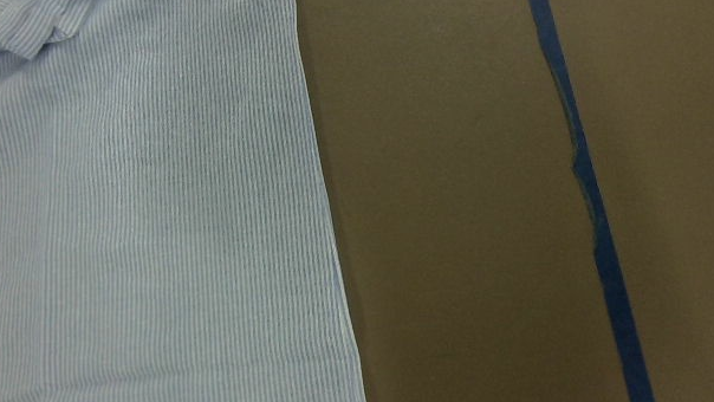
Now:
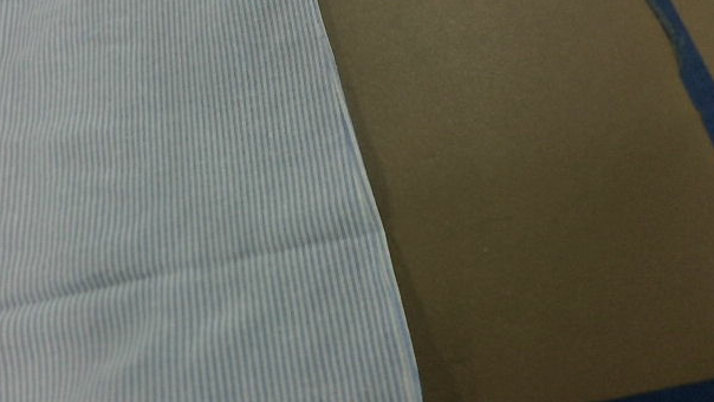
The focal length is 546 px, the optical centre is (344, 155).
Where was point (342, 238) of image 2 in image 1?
[328, 359]
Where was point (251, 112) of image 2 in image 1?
[261, 244]
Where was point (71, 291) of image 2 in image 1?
[123, 377]
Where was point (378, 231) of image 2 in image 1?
[355, 357]
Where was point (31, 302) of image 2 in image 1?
[93, 382]
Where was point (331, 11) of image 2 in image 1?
[329, 157]
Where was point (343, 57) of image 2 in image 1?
[336, 201]
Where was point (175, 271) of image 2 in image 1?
[202, 371]
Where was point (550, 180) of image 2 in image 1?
[485, 329]
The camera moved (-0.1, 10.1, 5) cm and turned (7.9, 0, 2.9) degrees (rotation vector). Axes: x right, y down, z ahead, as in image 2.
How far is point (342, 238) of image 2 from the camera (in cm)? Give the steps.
Same point in image 1: (328, 359)
Lens distortion: small
Without the rotation = (328, 359) rotated by (-7.9, 0, -2.9) degrees = (340, 451)
Disparity in y = 451 - 238 = 213 px
Pixels from centre = 451 - 155 = 296 px
Depth = (focal length * move down - pixels from centre * move ahead) / disparity = (546 * 10.1 - 296 * 5) / 213 = (5514.6 - 1480) / 213 = 4034.6 / 213 = 18.9 cm
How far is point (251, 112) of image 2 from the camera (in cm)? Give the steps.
Same point in image 1: (261, 244)
Lens distortion: small
Without the rotation = (261, 244) rotated by (-7.9, 0, -2.9) degrees = (265, 328)
Disparity in y = 328 - 112 = 216 px
Pixels from centre = 328 - 155 = 173 px
Depth = (focal length * move down - pixels from centre * move ahead) / disparity = (546 * 10.1 - 173 * 5) / 216 = (5514.6 - 865) / 216 = 4649.6 / 216 = 21.5 cm
